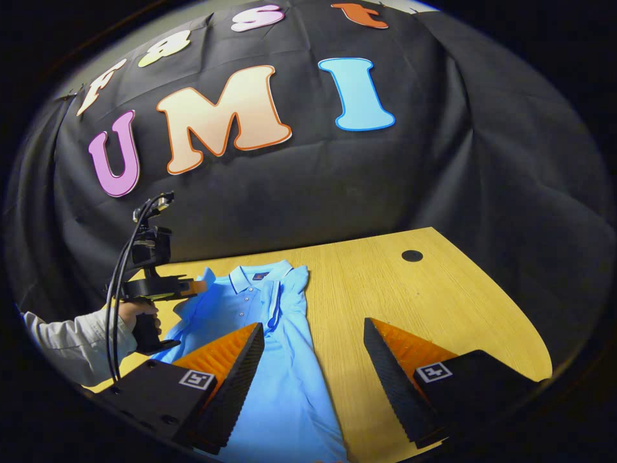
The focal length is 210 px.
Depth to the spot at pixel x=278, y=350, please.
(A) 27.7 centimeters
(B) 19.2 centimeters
A
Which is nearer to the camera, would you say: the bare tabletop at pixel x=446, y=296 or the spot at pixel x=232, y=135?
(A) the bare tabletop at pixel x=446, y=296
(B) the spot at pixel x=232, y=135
A
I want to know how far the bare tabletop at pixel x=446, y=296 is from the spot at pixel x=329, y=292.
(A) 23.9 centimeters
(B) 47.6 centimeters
A
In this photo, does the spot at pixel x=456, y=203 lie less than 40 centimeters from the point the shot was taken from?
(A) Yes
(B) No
B
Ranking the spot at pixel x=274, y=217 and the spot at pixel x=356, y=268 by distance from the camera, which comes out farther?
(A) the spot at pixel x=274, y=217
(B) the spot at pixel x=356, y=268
A
